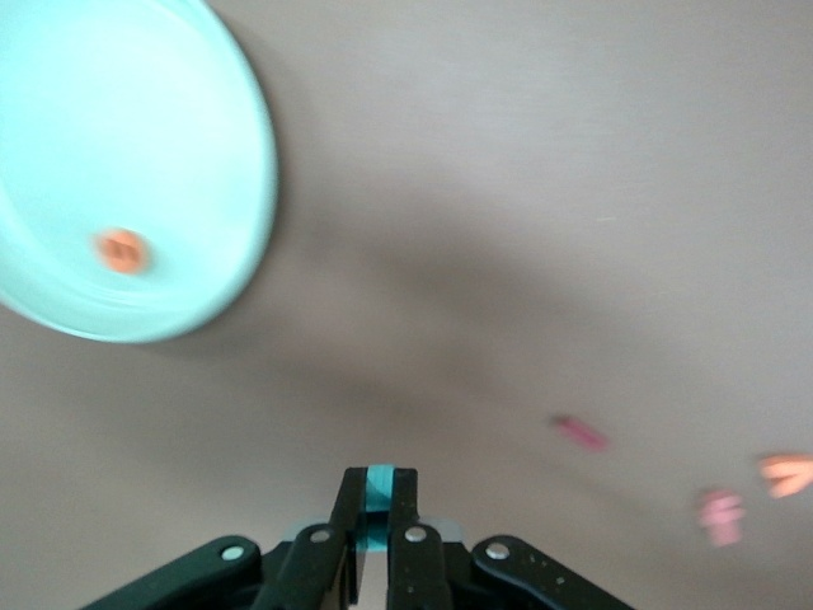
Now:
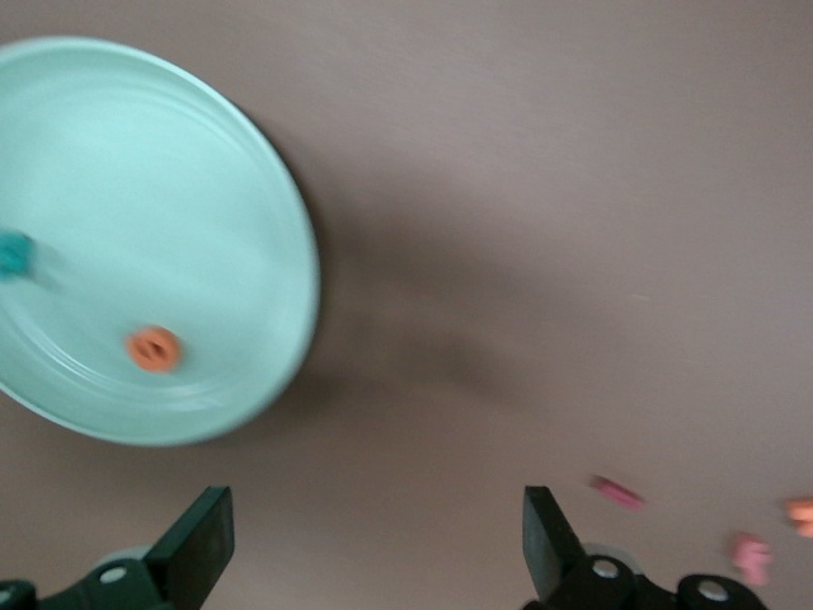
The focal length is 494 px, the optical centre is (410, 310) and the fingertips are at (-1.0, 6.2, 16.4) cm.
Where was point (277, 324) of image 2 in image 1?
[229, 244]
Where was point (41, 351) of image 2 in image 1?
[15, 240]
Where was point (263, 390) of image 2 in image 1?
[211, 299]
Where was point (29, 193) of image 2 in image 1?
[21, 70]
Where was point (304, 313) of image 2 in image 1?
[251, 239]
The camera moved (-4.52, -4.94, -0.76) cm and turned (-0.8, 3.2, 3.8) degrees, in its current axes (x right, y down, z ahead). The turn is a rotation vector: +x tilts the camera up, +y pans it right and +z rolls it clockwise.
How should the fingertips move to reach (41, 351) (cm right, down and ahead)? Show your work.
Match in image 1: (15, 240)
Lens distortion: small
With the camera's turn undone = (15, 240) rotated by (0.8, -3.2, -3.8) degrees = (-37, 258)
Shift in y = 258 − 351 = -93 px
Pixels from centre = 258 − 310 = -52 px
Depth = (focal length × move down − pixels from centre × move ahead) ÷ shift = (494 × (-4.94) − (-52) × (-0.76)) ÷ (-93) = (-2440.36 − 39.52) ÷ (-93) = -2479.88 ÷ (-93) = 26.7 cm
Right of the camera ≈ -20.2 cm
Down from the camera ≈ 2.2 cm
From the fingertips = (right, down, depth) − fingertips = (-20.2, 2.2, 26.7) − (-1.0, 6.2, 16.4) = (-19.2, -4.0, 10.3) cm
Between the fingers? no
